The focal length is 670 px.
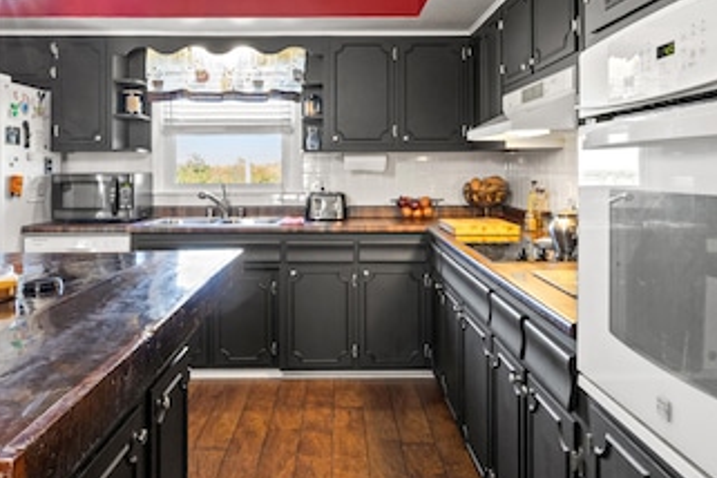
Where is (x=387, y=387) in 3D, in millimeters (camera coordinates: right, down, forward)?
(170, 867, 4119)

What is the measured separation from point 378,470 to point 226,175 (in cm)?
251

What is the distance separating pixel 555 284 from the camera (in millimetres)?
2101

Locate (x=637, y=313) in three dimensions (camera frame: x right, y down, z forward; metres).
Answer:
(0.53, 0.14, 1.29)

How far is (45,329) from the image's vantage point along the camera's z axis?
143 cm

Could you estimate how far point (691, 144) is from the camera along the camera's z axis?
1.05 metres

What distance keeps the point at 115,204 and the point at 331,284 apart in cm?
150

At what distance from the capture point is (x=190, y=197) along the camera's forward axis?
4.78 metres

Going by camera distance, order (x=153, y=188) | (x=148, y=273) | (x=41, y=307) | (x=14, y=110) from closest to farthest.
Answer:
(x=41, y=307) → (x=148, y=273) → (x=14, y=110) → (x=153, y=188)

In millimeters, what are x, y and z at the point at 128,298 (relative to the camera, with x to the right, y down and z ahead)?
(-594, 146, 1744)

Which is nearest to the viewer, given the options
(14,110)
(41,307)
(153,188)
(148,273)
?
(41,307)

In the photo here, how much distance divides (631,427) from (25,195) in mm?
3645

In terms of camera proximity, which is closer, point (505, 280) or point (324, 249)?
point (505, 280)

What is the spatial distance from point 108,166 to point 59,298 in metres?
3.16

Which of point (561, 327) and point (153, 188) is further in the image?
point (153, 188)

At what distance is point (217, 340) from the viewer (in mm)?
4165

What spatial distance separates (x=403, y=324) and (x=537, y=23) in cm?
203

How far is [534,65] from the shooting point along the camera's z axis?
291 centimetres

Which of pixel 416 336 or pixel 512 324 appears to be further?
pixel 416 336

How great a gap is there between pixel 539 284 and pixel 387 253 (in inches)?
80.4

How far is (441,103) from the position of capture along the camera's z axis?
14.4ft

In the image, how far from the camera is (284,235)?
411 cm

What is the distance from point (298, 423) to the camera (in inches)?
140
